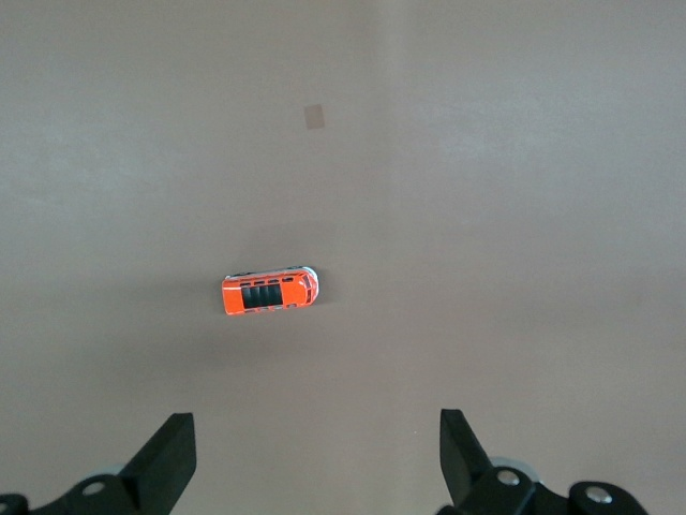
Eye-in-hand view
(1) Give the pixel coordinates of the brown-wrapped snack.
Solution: There isn't a brown-wrapped snack in this view.
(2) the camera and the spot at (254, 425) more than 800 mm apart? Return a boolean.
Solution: False
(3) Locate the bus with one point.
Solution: (270, 291)
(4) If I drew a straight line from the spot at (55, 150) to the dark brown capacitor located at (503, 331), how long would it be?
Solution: I don't see any dark brown capacitor in this image.
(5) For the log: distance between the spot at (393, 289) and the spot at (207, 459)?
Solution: Estimated: 385 mm.
